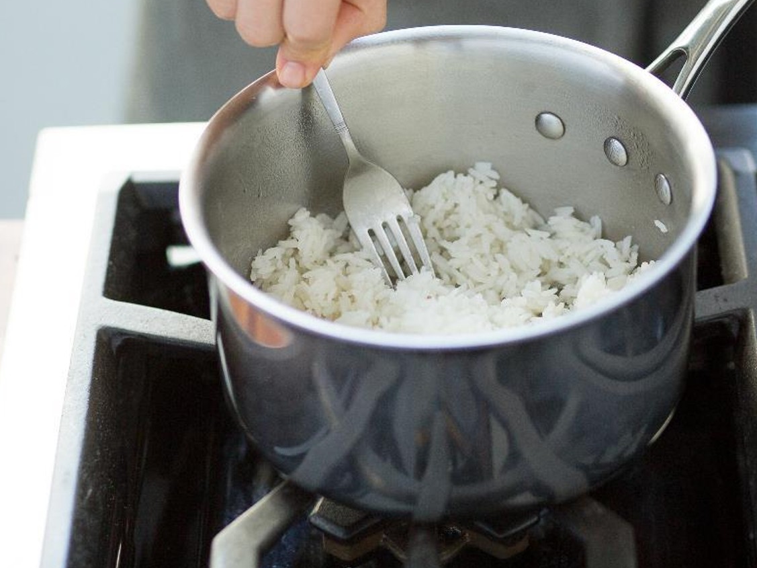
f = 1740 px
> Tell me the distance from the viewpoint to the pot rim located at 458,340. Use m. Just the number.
0.566
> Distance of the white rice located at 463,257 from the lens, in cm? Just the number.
71.7
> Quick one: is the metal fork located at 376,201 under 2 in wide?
yes
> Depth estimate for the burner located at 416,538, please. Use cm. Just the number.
62.8
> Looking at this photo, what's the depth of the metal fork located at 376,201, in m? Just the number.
0.722
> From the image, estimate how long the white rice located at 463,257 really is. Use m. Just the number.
0.159
